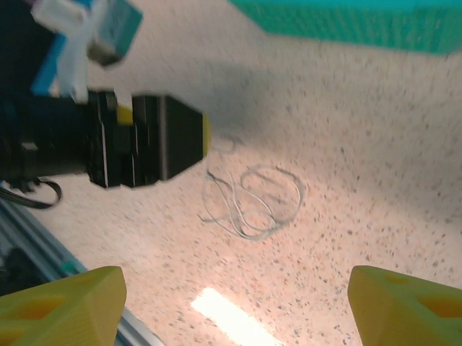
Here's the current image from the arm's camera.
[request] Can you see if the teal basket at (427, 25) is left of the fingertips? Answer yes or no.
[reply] No
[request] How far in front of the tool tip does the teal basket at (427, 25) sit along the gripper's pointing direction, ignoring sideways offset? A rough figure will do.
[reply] About 0.15 meters
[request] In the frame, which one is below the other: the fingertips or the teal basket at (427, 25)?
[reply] The fingertips
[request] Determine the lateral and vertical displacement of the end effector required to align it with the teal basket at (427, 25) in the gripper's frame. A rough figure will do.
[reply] 0.13 meters right, 0.08 meters up
